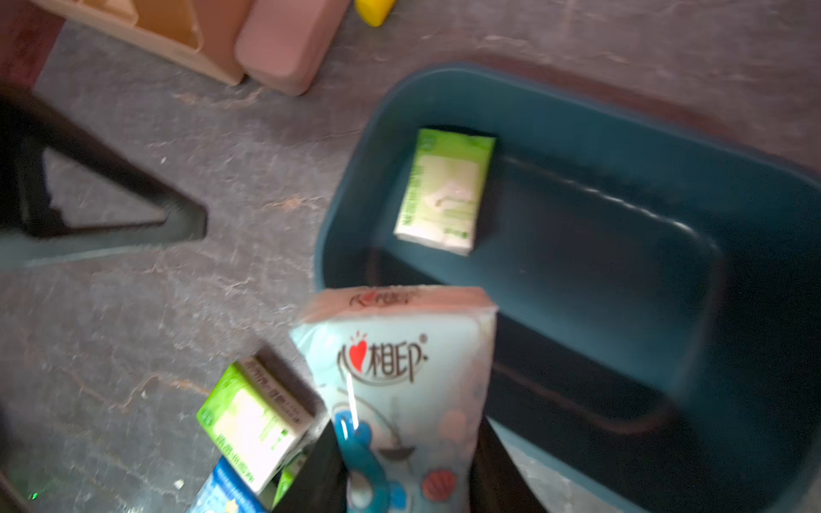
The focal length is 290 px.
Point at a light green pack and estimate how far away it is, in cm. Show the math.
Position in the image: (451, 159)
Edges: (432, 246), (455, 133)
Size in pixels = √((455 - 432)² + (246 - 133)²) = 115 px
Physical size ≈ 7.4 cm
Depth = focal length × physical size / size in pixels = 290 × 7.4 / 115 = 18.7 cm
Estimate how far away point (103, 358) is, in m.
0.280
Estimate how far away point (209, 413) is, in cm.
21.7
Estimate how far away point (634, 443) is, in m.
0.168
